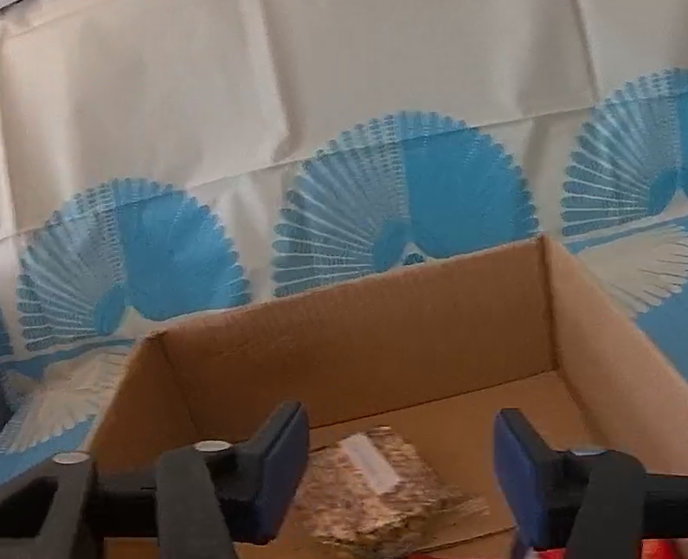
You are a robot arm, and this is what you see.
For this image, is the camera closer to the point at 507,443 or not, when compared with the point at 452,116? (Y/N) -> Y
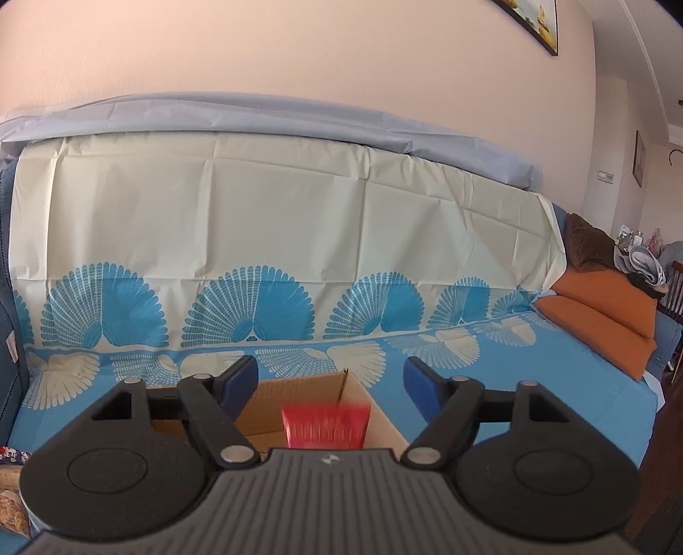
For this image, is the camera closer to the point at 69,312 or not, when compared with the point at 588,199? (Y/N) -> Y
